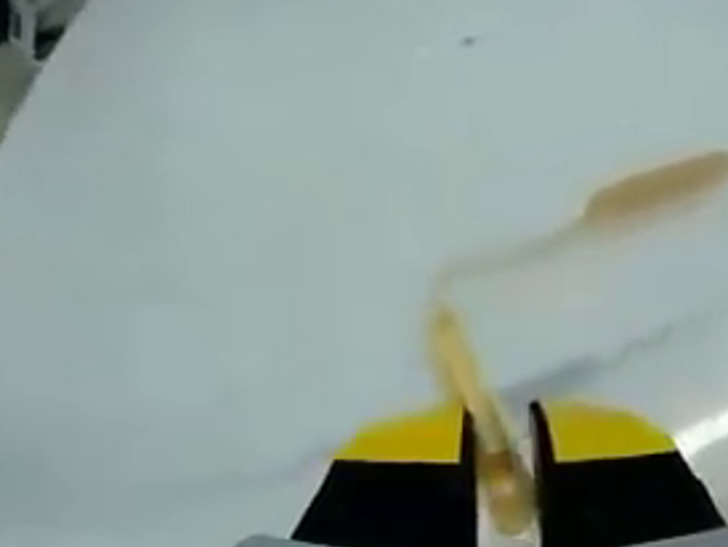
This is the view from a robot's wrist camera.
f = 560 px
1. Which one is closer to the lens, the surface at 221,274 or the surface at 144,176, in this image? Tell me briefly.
Should be the surface at 221,274.
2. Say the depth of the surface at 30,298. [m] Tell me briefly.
That's 0.365m.
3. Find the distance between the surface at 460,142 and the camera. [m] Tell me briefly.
The surface at 460,142 sits about 0.374m away.
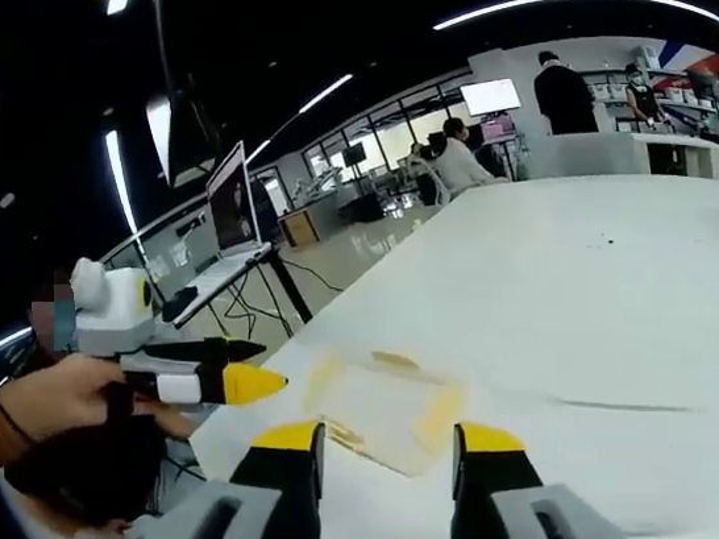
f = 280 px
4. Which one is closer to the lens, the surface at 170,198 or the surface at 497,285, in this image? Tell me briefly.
Should be the surface at 497,285.
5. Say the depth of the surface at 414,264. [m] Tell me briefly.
That's 0.557m.
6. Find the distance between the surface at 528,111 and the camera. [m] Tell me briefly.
The surface at 528,111 sits about 2.773m away.
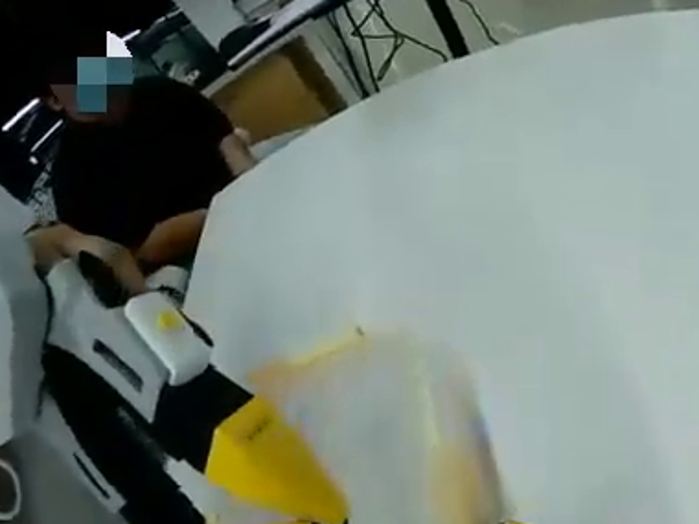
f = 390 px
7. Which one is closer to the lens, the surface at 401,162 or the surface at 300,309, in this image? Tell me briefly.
Should be the surface at 300,309.
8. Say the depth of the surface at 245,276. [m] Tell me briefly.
That's 0.360m.
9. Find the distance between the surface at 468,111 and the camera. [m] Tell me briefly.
The surface at 468,111 sits about 0.348m away.
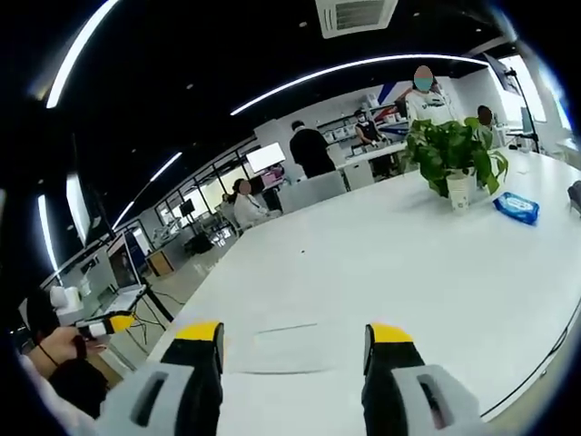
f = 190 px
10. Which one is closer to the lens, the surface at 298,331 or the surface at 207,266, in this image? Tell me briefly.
Should be the surface at 298,331.
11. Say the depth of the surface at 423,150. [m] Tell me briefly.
That's 0.437m.
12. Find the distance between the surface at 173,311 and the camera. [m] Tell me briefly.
The surface at 173,311 sits about 2.108m away.
